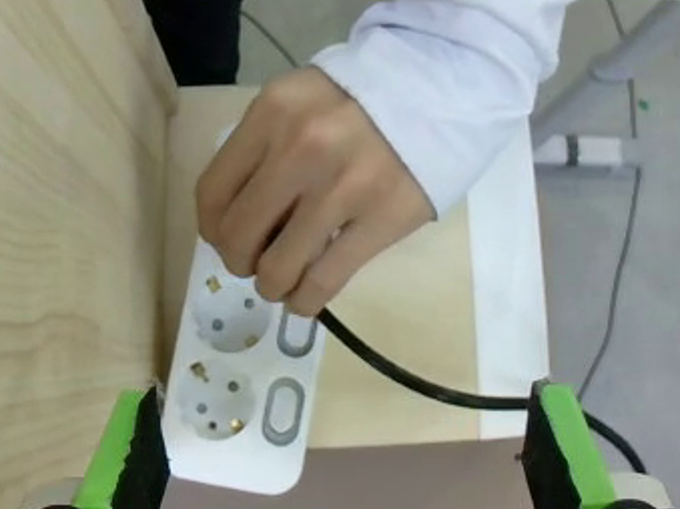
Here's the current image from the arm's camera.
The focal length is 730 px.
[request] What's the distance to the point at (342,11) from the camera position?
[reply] approx. 1.371 meters
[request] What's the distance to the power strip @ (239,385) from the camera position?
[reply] approx. 0.333 meters
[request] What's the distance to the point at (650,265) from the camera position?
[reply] approx. 1.369 meters
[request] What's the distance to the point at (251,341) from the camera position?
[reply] approx. 0.337 meters
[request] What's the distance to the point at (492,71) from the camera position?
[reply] approx. 0.265 meters
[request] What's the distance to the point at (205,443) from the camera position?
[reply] approx. 0.326 meters
